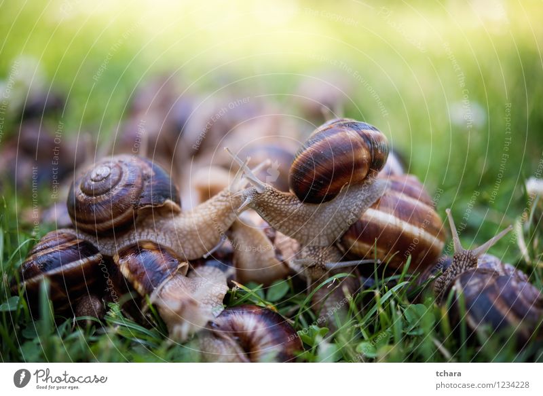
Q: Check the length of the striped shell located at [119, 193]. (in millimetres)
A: approx. 36 mm
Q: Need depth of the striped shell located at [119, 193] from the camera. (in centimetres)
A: approx. 24.0 cm
